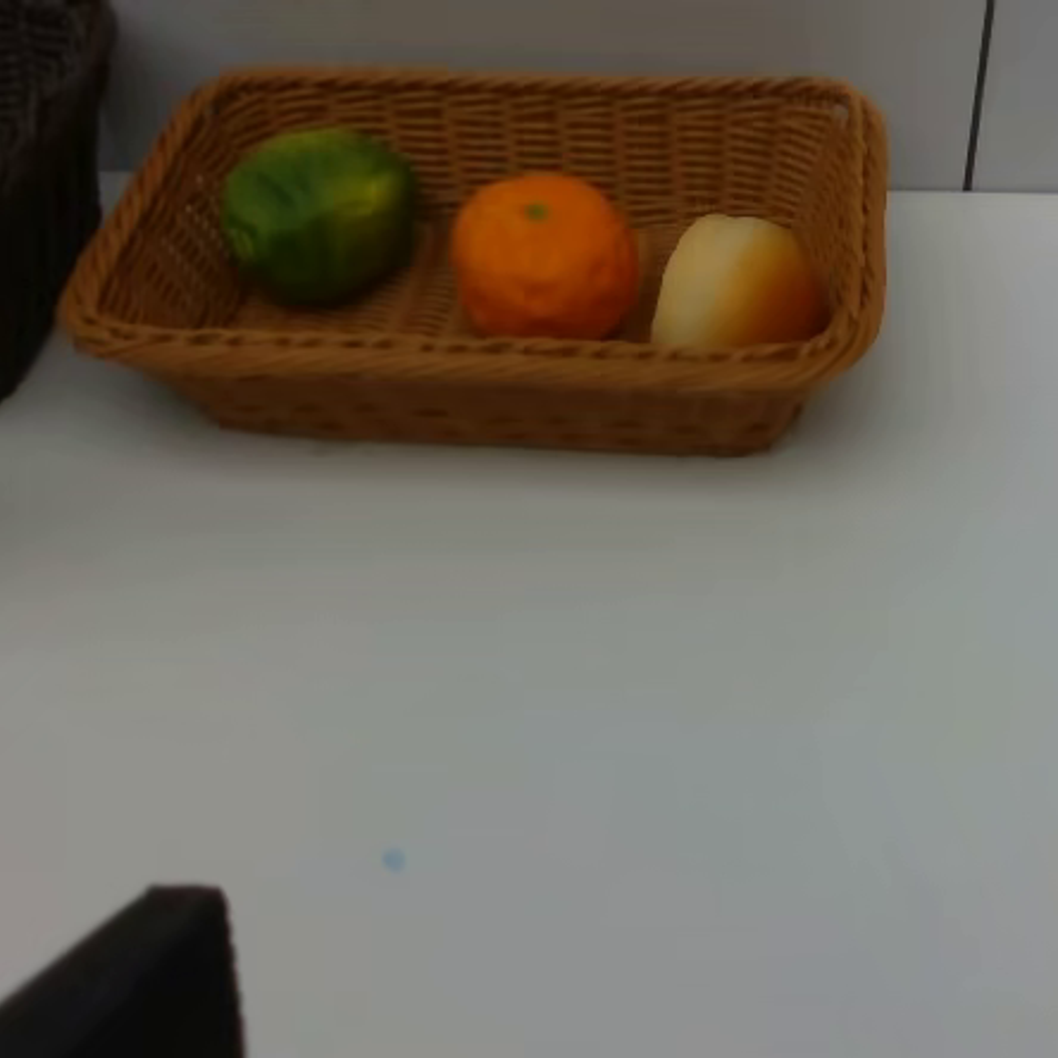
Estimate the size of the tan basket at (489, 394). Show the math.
Physical size: about 29.6 cm
Edge pixels: (85, 252), (886, 269)
Apparent size = sqrt((886 - 85)^2 + (269 - 252)^2) = 801 px
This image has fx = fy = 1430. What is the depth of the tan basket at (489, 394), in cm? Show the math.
Distance = focal length * physical size / apparent size = 1430 * 29.6 / 801 = 52.8 cm
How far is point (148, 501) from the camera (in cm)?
55.1
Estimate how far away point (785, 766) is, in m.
0.453
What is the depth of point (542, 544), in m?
0.526
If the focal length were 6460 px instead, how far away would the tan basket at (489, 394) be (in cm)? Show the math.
Distance = focal length * physical size / apparent size = 6460 * 29.6 / 801 = 238.7 cm
